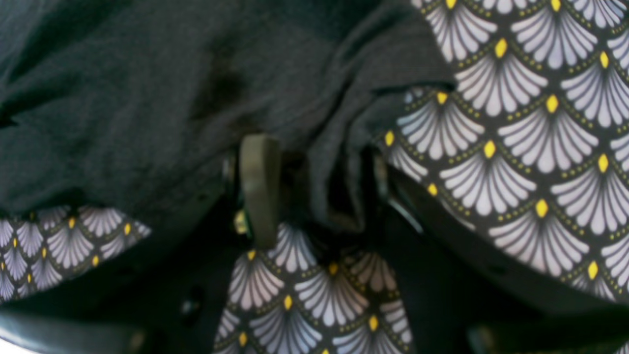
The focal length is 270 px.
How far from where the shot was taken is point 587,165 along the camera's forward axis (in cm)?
10.1

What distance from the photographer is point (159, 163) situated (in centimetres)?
11.8

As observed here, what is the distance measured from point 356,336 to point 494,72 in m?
0.125

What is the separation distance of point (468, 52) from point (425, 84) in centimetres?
2.4

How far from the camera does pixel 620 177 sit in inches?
3.87

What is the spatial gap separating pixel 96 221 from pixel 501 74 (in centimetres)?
21.0

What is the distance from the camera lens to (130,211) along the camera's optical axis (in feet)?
0.399

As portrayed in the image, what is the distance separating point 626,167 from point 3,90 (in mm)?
281

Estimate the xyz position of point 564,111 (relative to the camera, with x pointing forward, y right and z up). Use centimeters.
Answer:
(10.3, 9.6, 2.5)

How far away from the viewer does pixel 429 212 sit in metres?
0.073

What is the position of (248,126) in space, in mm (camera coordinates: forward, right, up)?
(115, -28, 22)

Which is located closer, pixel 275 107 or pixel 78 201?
pixel 275 107

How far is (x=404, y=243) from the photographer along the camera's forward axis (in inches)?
3.15

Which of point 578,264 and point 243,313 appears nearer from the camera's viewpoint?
point 578,264

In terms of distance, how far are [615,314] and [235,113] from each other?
0.402 feet

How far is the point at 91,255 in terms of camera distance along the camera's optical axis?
0.150 metres

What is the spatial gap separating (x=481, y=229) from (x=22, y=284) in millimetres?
256

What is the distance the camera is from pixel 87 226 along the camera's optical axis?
0.150 metres

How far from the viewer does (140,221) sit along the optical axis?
122 mm

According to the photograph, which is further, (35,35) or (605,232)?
(35,35)

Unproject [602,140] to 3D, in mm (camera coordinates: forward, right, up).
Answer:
(100, 109, 14)
